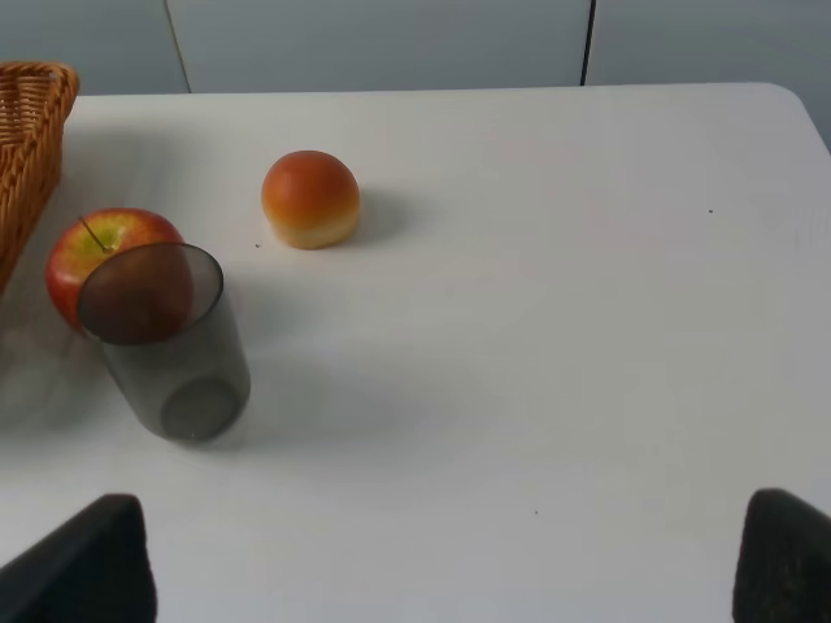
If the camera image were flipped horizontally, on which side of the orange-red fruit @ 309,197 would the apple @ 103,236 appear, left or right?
Right.
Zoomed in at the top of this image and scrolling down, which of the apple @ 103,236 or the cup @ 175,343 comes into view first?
The apple.
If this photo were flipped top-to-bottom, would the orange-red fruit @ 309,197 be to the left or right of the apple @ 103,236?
Right.
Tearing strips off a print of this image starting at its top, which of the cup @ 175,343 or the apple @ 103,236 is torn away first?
The apple.
